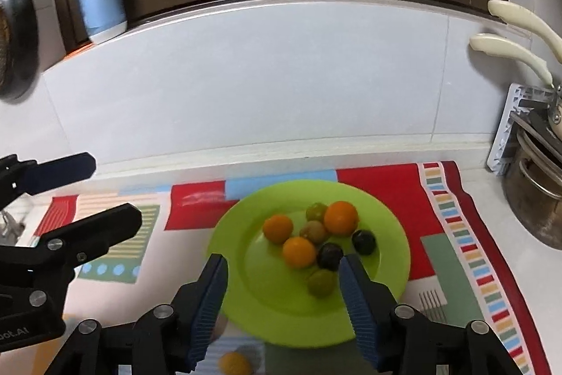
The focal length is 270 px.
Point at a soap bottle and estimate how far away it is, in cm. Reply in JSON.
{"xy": [104, 0], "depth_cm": 22.9}
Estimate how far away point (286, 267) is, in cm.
27.7
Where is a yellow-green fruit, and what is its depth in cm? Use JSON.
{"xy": [234, 363], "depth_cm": 18.6}
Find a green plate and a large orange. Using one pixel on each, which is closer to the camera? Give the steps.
Green plate: pixel (268, 300), depth ≈ 24.8 cm
Large orange: pixel (341, 218), depth ≈ 28.2 cm
Comparison: 24.8 < 28.2
Closer to the camera: green plate
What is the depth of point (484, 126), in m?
0.350
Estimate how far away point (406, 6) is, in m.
0.251
